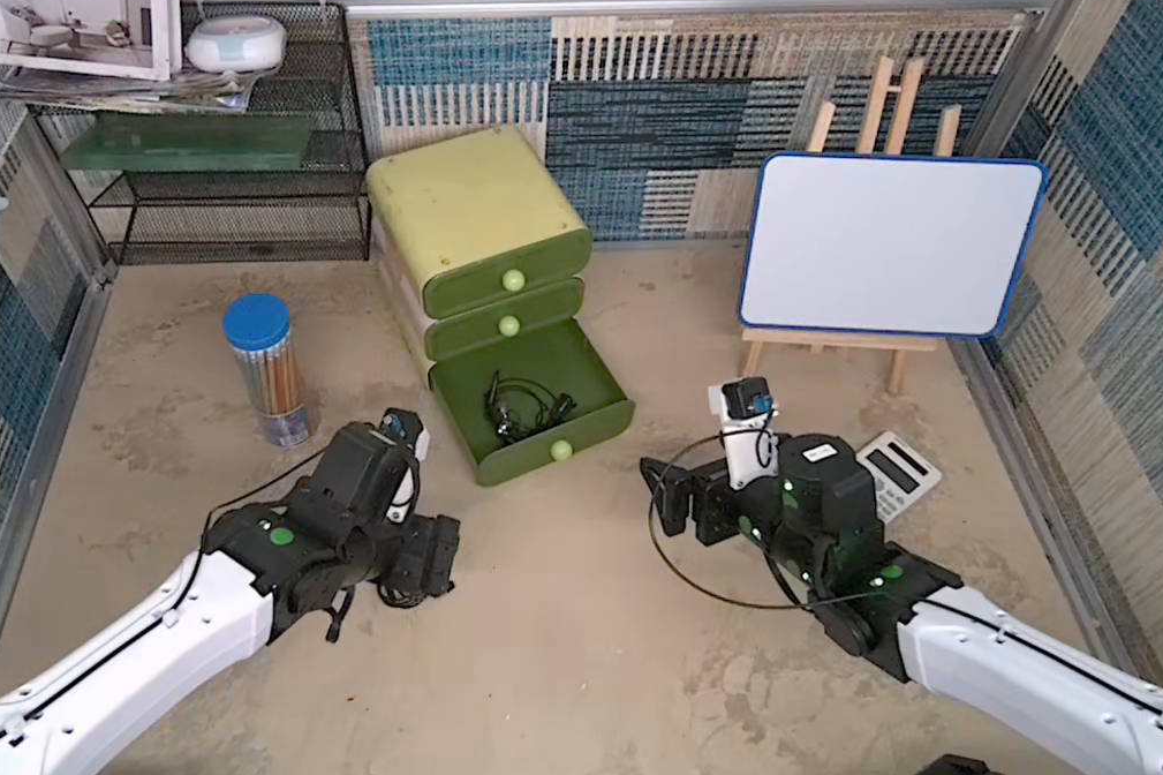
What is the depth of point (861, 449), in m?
1.013
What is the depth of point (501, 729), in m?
0.838
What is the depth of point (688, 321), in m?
1.167
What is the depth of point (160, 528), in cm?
97.2
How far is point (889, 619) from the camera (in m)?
0.600
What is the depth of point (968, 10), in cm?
100.4
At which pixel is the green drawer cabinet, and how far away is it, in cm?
(485, 256), 91.9 cm
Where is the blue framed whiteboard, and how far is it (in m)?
(836, 241), 0.980 m
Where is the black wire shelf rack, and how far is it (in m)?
(279, 178), 1.175 m
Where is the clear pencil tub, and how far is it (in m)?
(257, 325), 0.889 m
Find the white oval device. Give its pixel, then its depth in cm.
(229, 42), 88.8 cm
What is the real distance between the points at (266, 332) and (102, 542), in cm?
31.1
